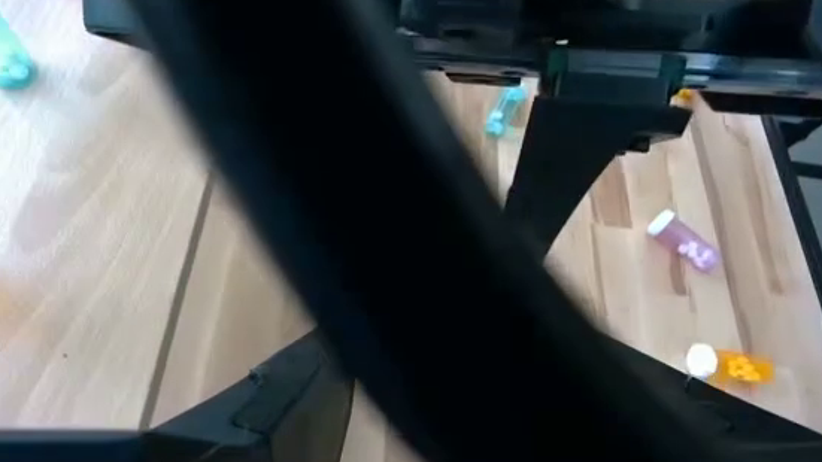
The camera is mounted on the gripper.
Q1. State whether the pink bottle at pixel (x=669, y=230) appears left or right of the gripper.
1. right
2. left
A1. 1.

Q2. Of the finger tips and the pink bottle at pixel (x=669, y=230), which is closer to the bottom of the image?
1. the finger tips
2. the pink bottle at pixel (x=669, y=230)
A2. 1.

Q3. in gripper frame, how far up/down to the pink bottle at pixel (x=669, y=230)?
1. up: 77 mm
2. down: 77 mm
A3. 2.

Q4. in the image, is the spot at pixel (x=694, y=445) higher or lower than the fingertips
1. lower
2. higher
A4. 1.

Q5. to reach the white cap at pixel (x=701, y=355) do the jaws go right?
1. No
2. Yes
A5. 2.

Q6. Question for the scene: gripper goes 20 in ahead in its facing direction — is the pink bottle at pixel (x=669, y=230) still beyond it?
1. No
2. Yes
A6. 1.

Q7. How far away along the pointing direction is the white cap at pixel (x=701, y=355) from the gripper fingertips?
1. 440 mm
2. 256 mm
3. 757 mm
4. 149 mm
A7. 2.

